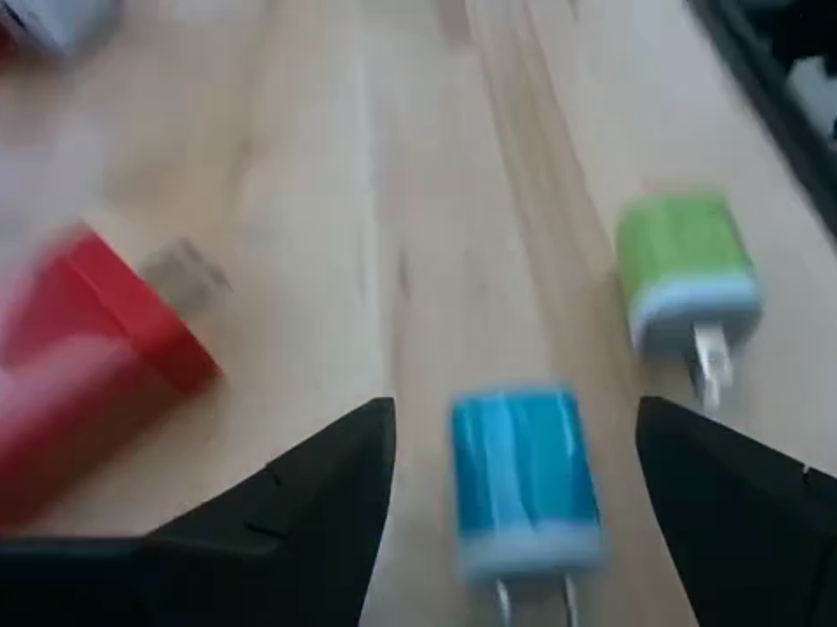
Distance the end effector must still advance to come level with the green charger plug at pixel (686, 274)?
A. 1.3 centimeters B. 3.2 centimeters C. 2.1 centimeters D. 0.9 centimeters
B
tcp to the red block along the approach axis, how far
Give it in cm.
0.7 centimeters
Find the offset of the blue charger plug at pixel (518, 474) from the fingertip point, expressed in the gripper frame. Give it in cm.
left by 0.1 centimeters, then down by 1.0 centimeters, then back by 0.4 centimeters
